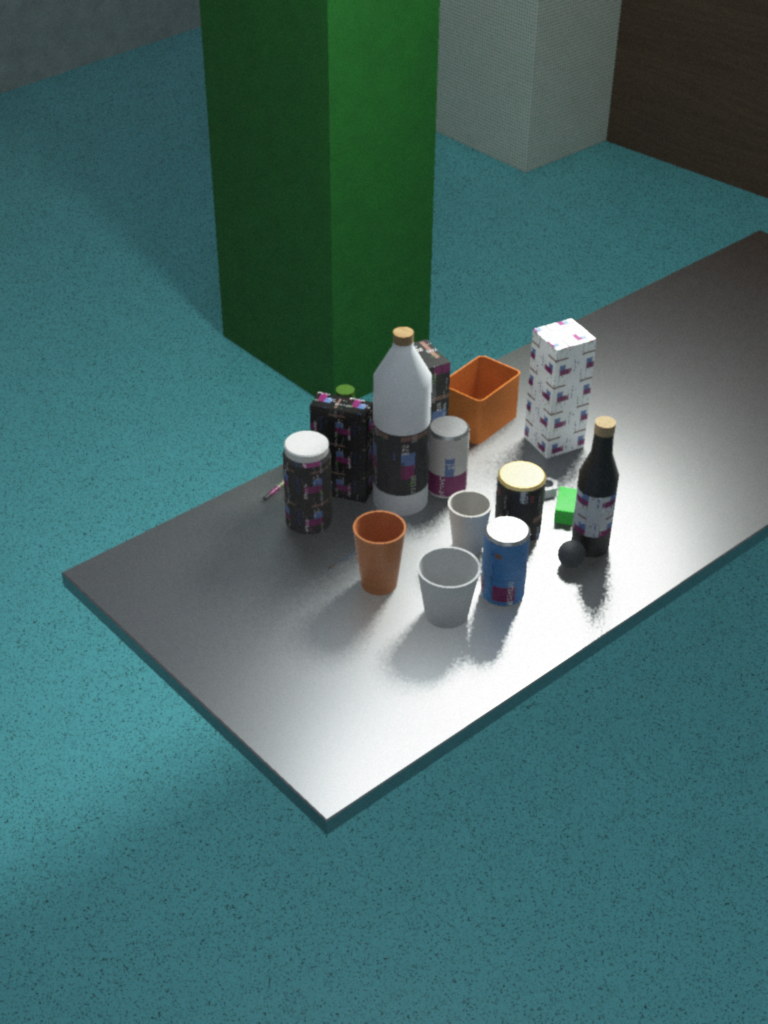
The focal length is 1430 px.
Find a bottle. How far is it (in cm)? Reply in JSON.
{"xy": [597, 492], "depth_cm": 210.6}
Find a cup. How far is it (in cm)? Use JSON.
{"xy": [469, 519], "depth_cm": 212.6}
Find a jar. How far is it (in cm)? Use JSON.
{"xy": [307, 482], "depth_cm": 215.1}
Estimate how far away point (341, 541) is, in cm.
220.9
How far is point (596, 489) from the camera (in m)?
2.103
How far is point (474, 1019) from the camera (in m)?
2.383
